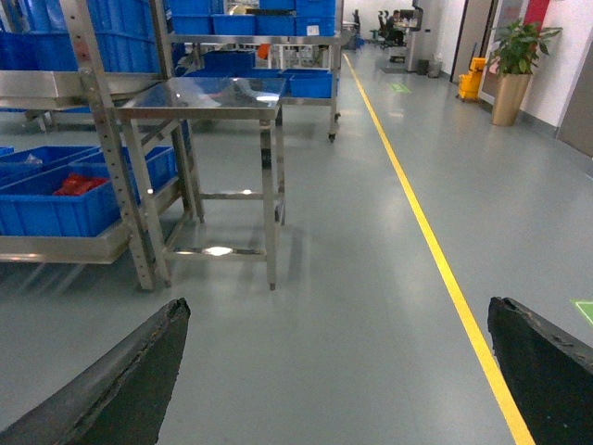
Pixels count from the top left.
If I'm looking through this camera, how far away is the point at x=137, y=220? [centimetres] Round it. 144 cm
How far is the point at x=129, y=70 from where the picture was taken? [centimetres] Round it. 154 cm
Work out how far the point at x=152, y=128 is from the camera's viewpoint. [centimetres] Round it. 151 cm
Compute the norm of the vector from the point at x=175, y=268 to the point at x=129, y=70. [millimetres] 882 mm
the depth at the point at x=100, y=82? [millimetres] 1162 mm
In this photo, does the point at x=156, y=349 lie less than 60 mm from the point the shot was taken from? nope
